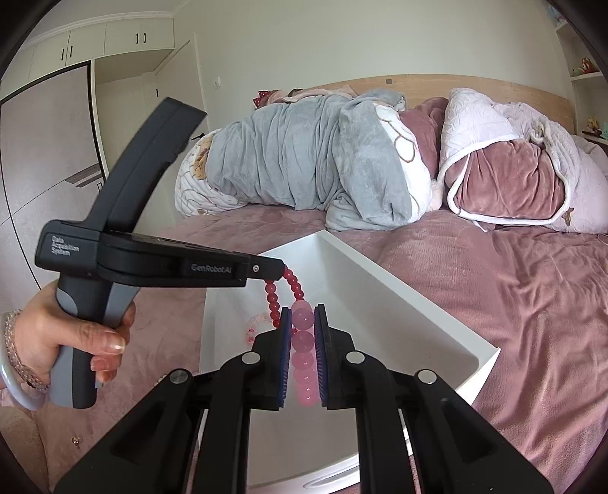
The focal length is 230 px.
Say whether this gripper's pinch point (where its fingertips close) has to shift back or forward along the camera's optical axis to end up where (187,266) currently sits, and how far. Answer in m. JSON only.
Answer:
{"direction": "back", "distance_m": 0.033}

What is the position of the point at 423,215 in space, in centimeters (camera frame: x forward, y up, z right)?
(51.9, 9.2, 29.4)

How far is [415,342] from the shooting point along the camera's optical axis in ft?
0.531

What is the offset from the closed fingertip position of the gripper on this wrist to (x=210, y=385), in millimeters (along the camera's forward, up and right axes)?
(-61, -10, -34)

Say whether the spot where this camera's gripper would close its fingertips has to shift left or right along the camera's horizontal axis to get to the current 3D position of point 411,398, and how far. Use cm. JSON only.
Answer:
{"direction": "right", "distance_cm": 3.5}

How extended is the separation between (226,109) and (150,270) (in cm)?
187.8

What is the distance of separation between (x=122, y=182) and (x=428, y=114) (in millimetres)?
762

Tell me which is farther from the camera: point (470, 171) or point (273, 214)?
point (273, 214)

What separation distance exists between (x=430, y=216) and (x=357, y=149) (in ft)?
0.780

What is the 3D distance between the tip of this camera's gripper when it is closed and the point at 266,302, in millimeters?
240

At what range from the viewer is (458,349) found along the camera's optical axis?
112mm

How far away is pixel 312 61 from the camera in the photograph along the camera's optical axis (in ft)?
3.306

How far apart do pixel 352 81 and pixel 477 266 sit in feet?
3.604

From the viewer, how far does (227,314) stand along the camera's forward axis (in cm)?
27.3

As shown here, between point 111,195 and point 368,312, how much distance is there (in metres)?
0.247

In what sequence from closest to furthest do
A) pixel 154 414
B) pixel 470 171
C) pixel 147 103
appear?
pixel 154 414 < pixel 470 171 < pixel 147 103

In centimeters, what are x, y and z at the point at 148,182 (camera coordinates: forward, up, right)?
(9.1, 3.4, -7.5)

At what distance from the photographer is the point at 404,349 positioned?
7.19 inches

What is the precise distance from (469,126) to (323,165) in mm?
444

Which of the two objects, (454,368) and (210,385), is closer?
(210,385)

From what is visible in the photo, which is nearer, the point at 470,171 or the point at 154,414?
the point at 154,414

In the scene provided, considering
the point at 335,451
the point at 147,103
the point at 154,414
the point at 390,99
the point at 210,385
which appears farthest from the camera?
the point at 147,103

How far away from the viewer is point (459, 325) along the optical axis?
0.408ft

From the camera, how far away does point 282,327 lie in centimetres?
10.2

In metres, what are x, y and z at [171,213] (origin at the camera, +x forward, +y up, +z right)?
(2.405, 0.463, -1.545)

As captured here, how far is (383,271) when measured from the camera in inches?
8.27

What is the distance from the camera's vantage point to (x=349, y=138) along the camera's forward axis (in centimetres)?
51.6
